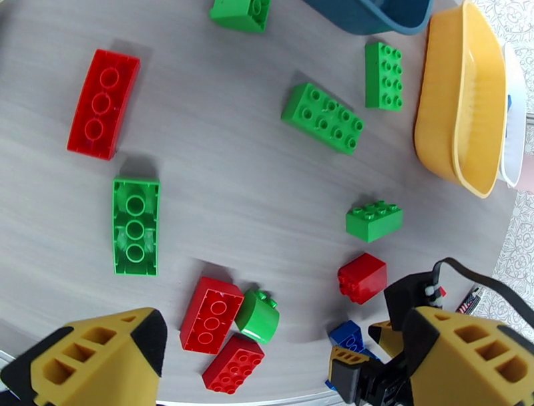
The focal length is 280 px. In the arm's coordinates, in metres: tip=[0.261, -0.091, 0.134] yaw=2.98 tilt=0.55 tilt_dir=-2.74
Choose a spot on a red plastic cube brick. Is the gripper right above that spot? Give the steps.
Red plastic cube brick: at (215, 302)
Going straight down, the gripper lands at: (198, 232)
Offset right in the picture ≈ 0.004 m
Offset up in the picture ≈ -0.050 m
Picture right, in the arm's axes = (cos(yaw), sin(yaw)) = (cos(2.98), sin(2.98)) = (-0.987, 0.161)
Picture up, in the arm's axes = (-sin(yaw), cos(yaw)) = (-0.161, -0.987)
Move = offset right × picture right + offset up × picture up = 0.004 × (-0.987, 0.161) + (-0.050) × (-0.161, -0.987) = (0.004, 0.050) m
New position = tip + move = (0.261, -0.091) + (0.004, 0.050) = (0.265, -0.041) m
Distance to move = √(0.004² + 0.050²) = 0.050 m
Lined up (within 0.02 m)? 0.050 ≥ 0.02, so no
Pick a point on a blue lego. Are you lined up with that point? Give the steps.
Blue lego: at (346, 336)
Going straight down, the gripper lands at: (198, 232)
Offset right in the picture ≈ 0.145 m
Offset up in the picture ≈ -0.141 m
Picture right, in the arm's axes = (cos(yaw), sin(yaw)) = (cos(2.98), sin(2.98)) = (-0.987, 0.161)
Picture up, in the arm's axes = (-sin(yaw), cos(yaw)) = (-0.161, -0.987)
Move = offset right × picture right + offset up × picture up = 0.145 × (-0.987, 0.161) + (-0.141) × (-0.161, -0.987) = (-0.120, 0.163) m
New position = tip + move = (0.261, -0.091) + (-0.120, 0.163) = (0.141, 0.072) m
Distance to move = √((-0.120)² + 0.163²) = 0.202 m
Lined up (within 0.02 m)? 0.202 ≥ 0.02, so no
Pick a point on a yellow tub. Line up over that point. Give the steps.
Yellow tub: at (462, 154)
Going straight down, the gripper lands at: (198, 232)
Offset right in the picture ≈ 0.362 m
Offset up in the picture ≈ 0.062 m
Picture right, in the arm's axes = (cos(yaw), sin(yaw)) = (cos(2.98), sin(2.98)) = (-0.987, 0.161)
Picture up, in the arm's axes = (-sin(yaw), cos(yaw)) = (-0.161, -0.987)
Move = offset right × picture right + offset up × picture up = 0.362 × (-0.987, 0.161) + 0.062 × (-0.161, -0.987) = (-0.367, -0.003) m
New position = tip + move = (0.261, -0.091) + (-0.367, -0.003) = (-0.106, -0.094) m
Distance to move = √((-0.367)² + (-0.003)²) = 0.367 m
Lined up to begin with (within 0.02 m)? 0.367 ≥ 0.02, so no
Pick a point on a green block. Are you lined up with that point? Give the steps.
Green block: at (312, 111)
Going straight down, the gripper lands at: (198, 232)
Offset right in the picture ≈ 0.080 m
Offset up in the picture ≈ 0.088 m
Picture right, in the arm's axes = (cos(yaw), sin(yaw)) = (cos(2.98), sin(2.98)) = (-0.987, 0.161)
Picture up, in the arm's axes = (-sin(yaw), cos(yaw)) = (-0.161, -0.987)
Move = offset right × picture right + offset up × picture up = 0.080 × (-0.987, 0.161) + 0.088 × (-0.161, -0.987) = (-0.093, -0.074) m
New position = tip + move = (0.261, -0.091) + (-0.093, -0.074) = (0.168, -0.165) m
Distance to move = √((-0.093)² + (-0.074)²) = 0.119 m
Lined up (within 0.02 m)? 0.119 ≥ 0.02, so no
